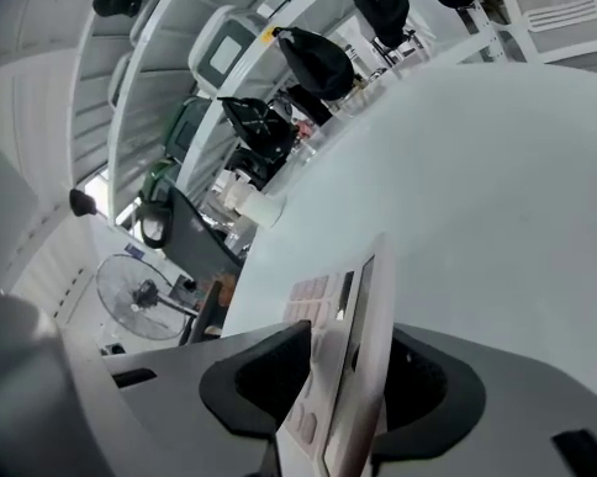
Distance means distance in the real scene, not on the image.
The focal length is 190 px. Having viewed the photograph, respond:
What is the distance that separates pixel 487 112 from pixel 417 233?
145 mm

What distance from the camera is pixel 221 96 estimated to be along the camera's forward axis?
1.698 feet

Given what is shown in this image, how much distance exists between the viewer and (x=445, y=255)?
0.089 metres

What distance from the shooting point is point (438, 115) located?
15.9 cm

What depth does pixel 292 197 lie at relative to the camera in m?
0.478

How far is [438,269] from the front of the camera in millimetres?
89

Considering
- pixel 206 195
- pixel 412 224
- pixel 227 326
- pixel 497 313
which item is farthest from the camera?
pixel 206 195

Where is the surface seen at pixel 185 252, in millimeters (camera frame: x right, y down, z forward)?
(-539, 65, 864)

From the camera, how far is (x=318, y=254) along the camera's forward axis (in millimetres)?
222

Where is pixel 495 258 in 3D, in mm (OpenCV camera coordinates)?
(98, 11, 62)

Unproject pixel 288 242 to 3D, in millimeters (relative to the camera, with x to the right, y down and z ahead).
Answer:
(-19, 7, 333)

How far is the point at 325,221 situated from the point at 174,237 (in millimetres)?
847

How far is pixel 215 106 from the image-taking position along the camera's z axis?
0.545m

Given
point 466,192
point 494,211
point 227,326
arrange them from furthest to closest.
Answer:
point 227,326, point 466,192, point 494,211

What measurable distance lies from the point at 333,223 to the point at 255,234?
402 mm

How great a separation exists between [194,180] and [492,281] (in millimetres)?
1069

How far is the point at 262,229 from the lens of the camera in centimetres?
56.2

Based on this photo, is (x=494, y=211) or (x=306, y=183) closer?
(x=494, y=211)

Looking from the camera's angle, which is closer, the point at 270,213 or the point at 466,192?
the point at 466,192

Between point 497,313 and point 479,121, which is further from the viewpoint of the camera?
point 479,121

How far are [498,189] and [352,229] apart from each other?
13.7cm

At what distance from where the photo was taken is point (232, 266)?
0.751 m

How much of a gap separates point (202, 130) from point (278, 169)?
3.446 ft
